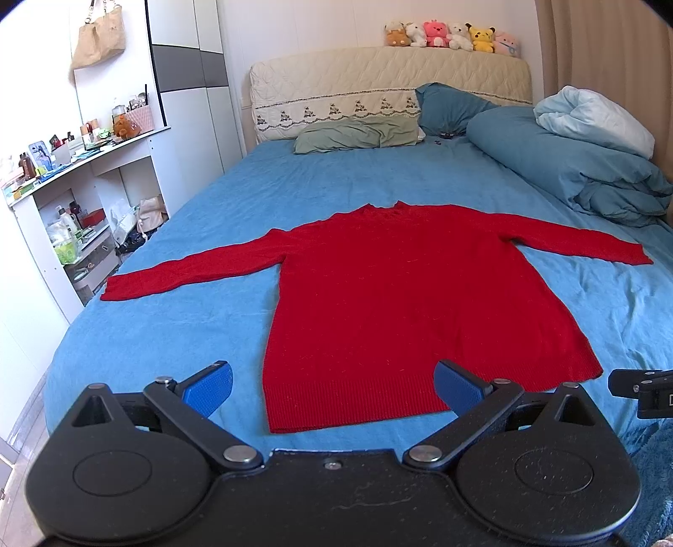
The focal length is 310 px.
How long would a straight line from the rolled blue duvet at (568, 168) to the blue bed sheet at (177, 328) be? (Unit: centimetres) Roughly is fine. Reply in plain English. The rolled blue duvet at (568, 168) and the blue bed sheet at (177, 328) are 95 cm apart.
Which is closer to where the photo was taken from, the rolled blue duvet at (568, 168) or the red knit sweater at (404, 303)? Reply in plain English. In the comparison between the rolled blue duvet at (568, 168) and the red knit sweater at (404, 303), the closer to the camera is the red knit sweater.
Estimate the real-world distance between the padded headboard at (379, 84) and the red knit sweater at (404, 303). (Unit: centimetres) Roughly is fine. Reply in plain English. The distance of the padded headboard at (379, 84) from the red knit sweater at (404, 303) is about 164 cm.
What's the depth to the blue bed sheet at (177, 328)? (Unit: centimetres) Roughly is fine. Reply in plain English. In this image, the depth of the blue bed sheet at (177, 328) is roughly 44 cm.
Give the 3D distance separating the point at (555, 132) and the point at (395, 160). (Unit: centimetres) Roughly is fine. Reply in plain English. The point at (555, 132) and the point at (395, 160) sit about 61 cm from each other.
